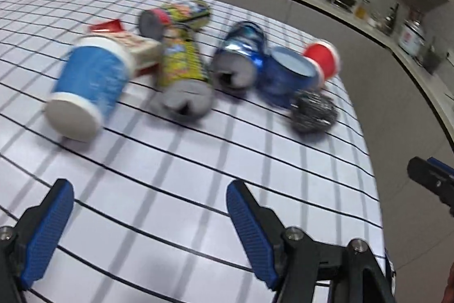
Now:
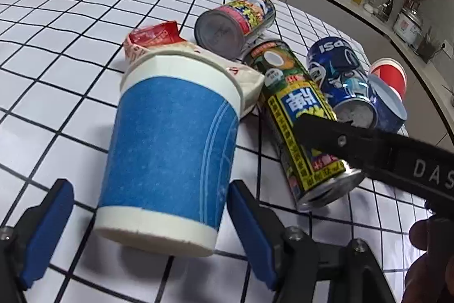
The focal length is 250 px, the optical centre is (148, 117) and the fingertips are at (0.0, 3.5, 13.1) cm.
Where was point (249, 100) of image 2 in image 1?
[142, 56]
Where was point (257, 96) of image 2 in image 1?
[155, 56]
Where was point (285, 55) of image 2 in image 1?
[178, 30]
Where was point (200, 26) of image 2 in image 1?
[141, 22]
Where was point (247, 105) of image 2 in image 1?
[143, 59]
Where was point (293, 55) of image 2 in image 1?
[189, 31]
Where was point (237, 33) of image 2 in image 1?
[158, 23]
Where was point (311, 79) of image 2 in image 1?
[191, 41]
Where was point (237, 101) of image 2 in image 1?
[124, 54]
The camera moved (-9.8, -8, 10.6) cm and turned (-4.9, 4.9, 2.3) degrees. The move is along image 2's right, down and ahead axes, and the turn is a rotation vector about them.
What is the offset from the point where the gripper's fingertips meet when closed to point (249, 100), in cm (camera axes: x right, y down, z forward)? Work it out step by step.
Same point in image 1: (142, 56)
Lens distortion: small
Without the rotation = (142, 56) rotated by (4.9, -4.9, -2.3) degrees = (117, 33)
Disparity in x = 117 - 249 = -132 px
Pixels from centre = 117 - 148 = -31 px
Depth = (focal length * move right - pixels from centre * move ahead) / disparity = (250 * (-9.8) - (-31) * 10.6) / (-132) = (-2450 - (-328.6)) / (-132) = -2121.4 / (-132) = 16.1 cm
Right of the camera ~ 6.9 cm
Down from the camera ~ -1.1 cm
From the fingertips = (right, down, depth) - fingertips = (6.9, -1.1, 16.1) - (0.0, 3.5, 13.1) = (6.9, -4.6, 3.0) cm
Between the fingers? no
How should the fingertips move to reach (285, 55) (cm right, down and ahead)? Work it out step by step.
Same point in image 1: (178, 30)
Lens distortion: too large to triangulate
Depth by eye ~ 16.9 cm
Right of the camera ~ 10.6 cm
Down from the camera ~ -4.8 cm
From the fingertips = (right, down, depth) - fingertips = (10.6, -4.8, 16.9) - (0.0, 3.5, 13.1) = (10.6, -8.3, 3.8) cm
Between the fingers? no
